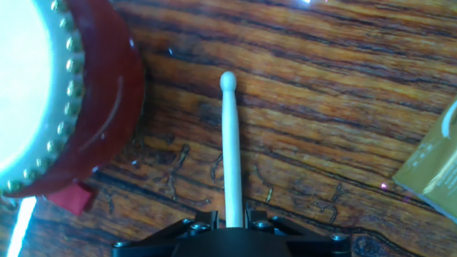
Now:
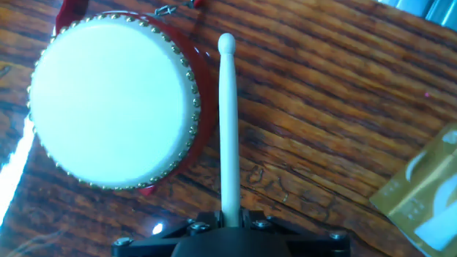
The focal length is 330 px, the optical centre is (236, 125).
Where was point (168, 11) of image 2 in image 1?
out of view
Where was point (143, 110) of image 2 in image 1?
out of view
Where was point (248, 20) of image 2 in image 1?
out of view
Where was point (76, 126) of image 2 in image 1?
out of view
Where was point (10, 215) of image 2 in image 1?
out of view
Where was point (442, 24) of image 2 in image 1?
out of view
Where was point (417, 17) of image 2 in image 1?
out of view
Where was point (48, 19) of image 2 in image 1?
out of view
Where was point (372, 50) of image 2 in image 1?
out of view
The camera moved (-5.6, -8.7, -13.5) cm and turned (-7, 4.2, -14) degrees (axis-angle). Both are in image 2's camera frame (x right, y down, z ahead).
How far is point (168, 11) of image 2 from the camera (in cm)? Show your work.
In image 1: out of view, so can't triangulate
Estimated depth ≈ 40.3 cm
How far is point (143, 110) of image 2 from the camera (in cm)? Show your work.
In image 1: out of view, so can't triangulate
Estimated depth ≈ 30.4 cm
